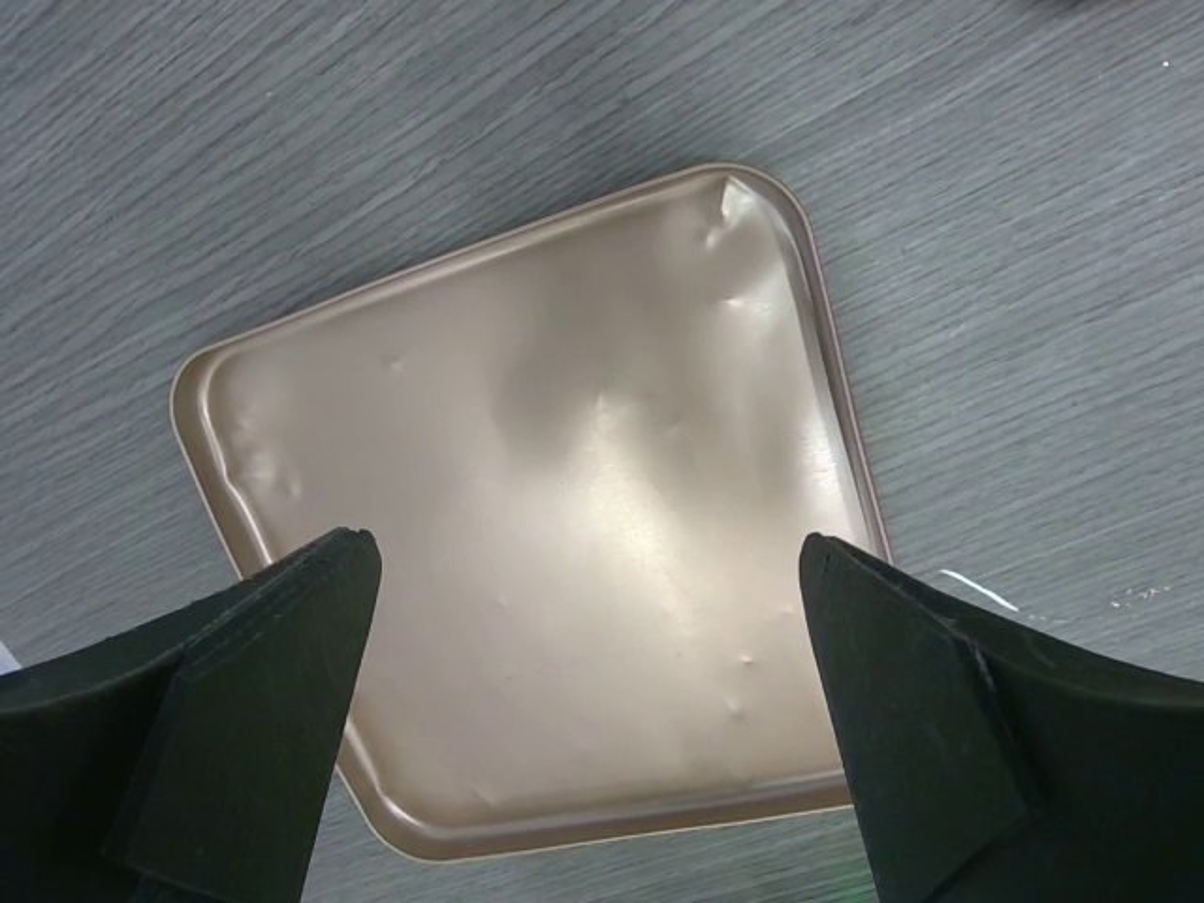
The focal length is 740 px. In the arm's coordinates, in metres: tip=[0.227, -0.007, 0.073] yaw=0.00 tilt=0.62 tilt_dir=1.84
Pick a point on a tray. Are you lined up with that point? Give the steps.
Tray: pixel (584, 422)
Going straight down, the gripper lands at: (627, 462)
Error right in the image: about -0.012 m
Error up in the image: about 0.011 m
Image right, in the arm's axes = (cos(yaw), sin(yaw)) = (cos(0.00), sin(0.00)) = (1.000, 0.000)
Image up, in the arm's axes = (-sin(yaw), cos(yaw)) = (0.000, 1.000)
Move = error right * image right + error up * image up = -0.012 * (1.000, 0.000) + 0.011 * (0.000, 1.000) = (-0.012, 0.011) m
Goal = tip + move = (0.227, -0.007) + (-0.012, 0.011) = (0.215, 0.004) m
Length of the move = sqrt((-0.012)^2 + 0.011^2) = 0.016 m
Lined up (within 0.02 m)? 0.016 < 0.02, so yes
